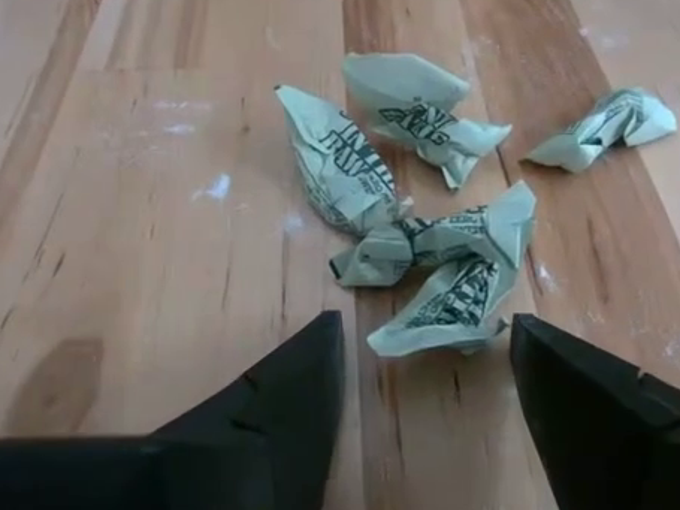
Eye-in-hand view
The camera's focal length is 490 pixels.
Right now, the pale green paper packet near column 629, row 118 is 9.0 cm from the gripper tips.
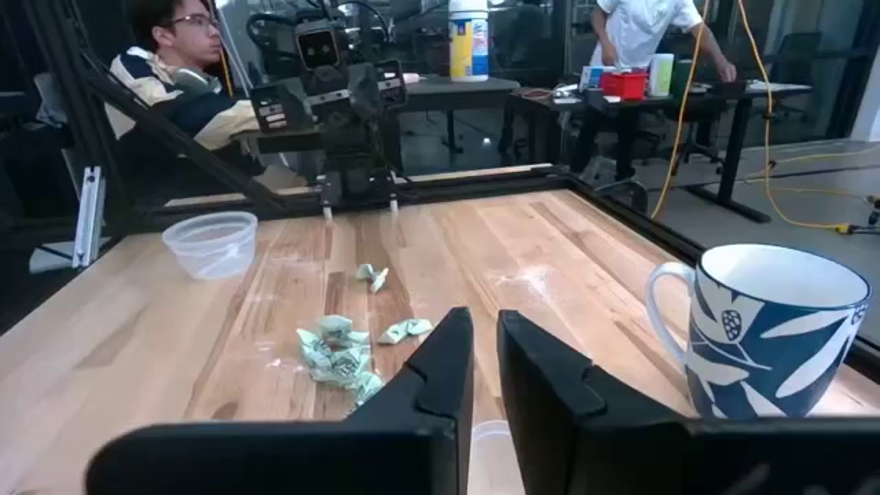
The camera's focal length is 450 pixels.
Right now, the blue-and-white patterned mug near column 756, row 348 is 21.9 cm from the gripper tips.
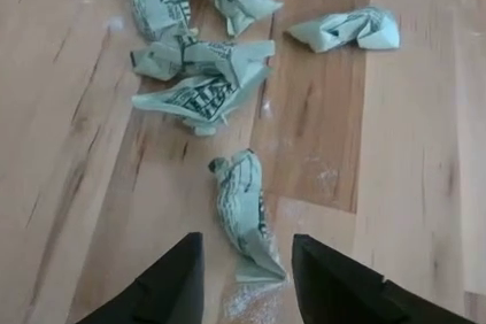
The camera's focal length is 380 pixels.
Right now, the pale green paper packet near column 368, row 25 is 11.1 cm from the gripper tips.
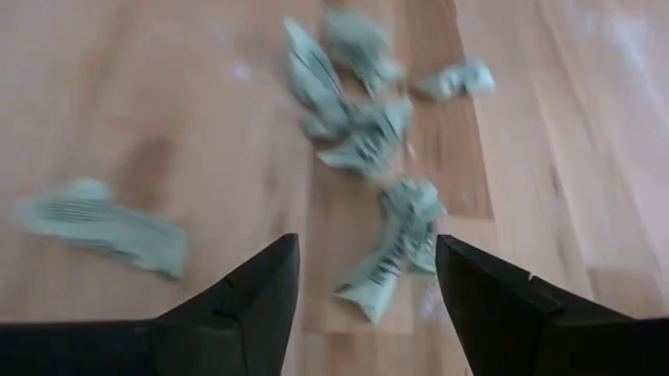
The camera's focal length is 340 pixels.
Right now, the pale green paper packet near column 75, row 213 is 10.6 cm from the gripper tips.
